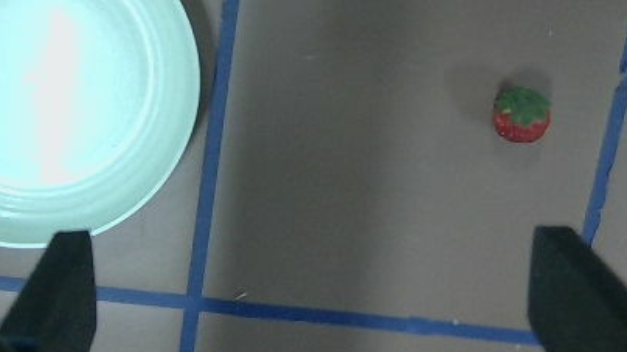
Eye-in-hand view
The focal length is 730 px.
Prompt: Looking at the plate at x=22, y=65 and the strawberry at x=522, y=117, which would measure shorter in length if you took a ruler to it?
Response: strawberry

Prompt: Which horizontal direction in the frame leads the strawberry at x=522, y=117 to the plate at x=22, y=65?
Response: left

